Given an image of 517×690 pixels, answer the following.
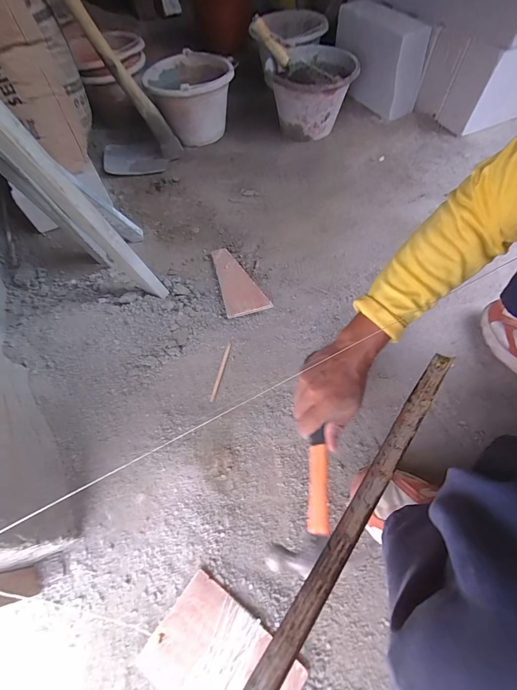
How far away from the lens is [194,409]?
0.555 metres

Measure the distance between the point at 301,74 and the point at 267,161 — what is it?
0.268 meters

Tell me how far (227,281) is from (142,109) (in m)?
0.550

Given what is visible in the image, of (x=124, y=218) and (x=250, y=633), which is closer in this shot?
(x=250, y=633)

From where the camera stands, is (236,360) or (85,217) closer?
(85,217)

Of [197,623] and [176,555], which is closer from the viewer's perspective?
[197,623]

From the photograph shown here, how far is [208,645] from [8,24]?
1.080 meters

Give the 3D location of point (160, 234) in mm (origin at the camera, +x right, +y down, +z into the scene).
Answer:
(-249, -282, 790)

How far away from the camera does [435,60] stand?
2.984ft

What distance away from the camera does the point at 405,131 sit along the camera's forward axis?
986 millimetres

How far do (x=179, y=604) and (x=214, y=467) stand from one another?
0.175 m

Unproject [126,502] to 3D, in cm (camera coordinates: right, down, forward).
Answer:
(-20.8, 24.7, 49.0)

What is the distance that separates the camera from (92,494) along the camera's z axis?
19.56 inches

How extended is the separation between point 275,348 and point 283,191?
19.38 inches

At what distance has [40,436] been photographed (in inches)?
20.30

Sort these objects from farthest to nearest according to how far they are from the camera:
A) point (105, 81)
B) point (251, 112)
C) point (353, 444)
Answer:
1. point (251, 112)
2. point (105, 81)
3. point (353, 444)

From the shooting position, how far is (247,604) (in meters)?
0.418

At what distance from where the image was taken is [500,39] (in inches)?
30.22

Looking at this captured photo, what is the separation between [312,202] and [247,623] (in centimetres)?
87.9

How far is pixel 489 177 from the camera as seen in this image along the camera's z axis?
0.316 meters

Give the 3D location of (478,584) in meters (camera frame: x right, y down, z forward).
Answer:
(0.071, 0.078, 0.101)

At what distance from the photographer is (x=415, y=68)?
0.921 m

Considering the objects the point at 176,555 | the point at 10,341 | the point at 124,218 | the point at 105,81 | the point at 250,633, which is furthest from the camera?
the point at 105,81
